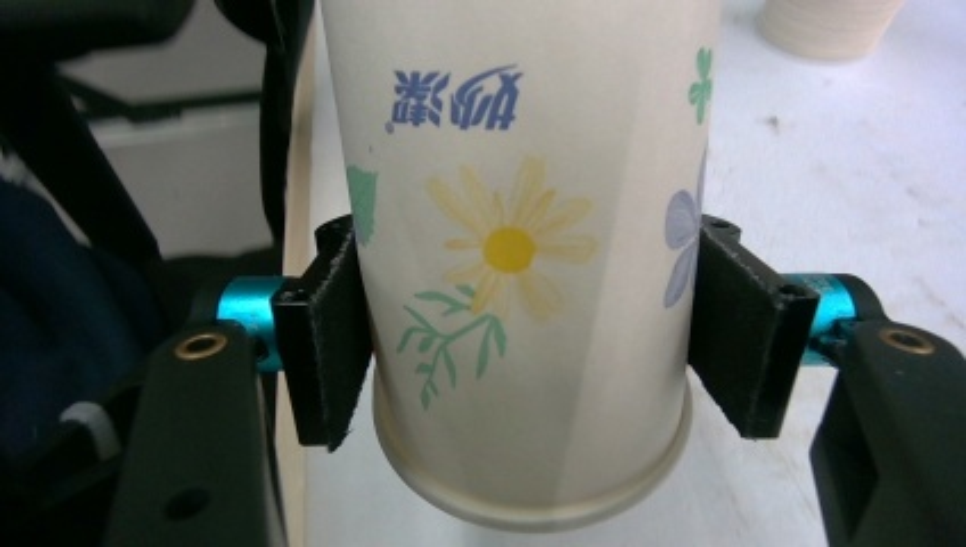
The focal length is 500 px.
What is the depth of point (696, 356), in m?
0.100
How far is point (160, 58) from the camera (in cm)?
162.8
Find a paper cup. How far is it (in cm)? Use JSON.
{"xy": [525, 105], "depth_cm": 6.6}
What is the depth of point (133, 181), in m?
1.304
